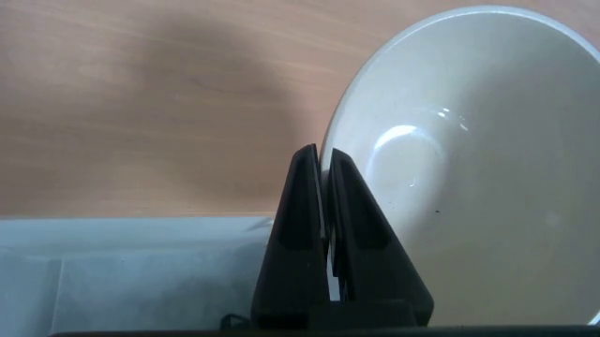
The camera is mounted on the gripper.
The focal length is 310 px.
Need to know if the point at 200,261 is further from the camera than the point at 268,130. Write 1 for yes and 0 for no.
1
What distance is the point at 213,185 from the camera at in cm? Just the number.
23.9
what depth is the point at 88,213 at
Answer in cm. Just the number.
20.4
Which is the far one, the point at 300,120 or the point at 70,115?
point at 300,120
Give an estimate of the distance between the point at 88,213 and the point at 300,120. Answer in cm. Just the number.
18.2
Along the viewing direction, how far away is the point at 275,95 in cm? Just the number.
28.1
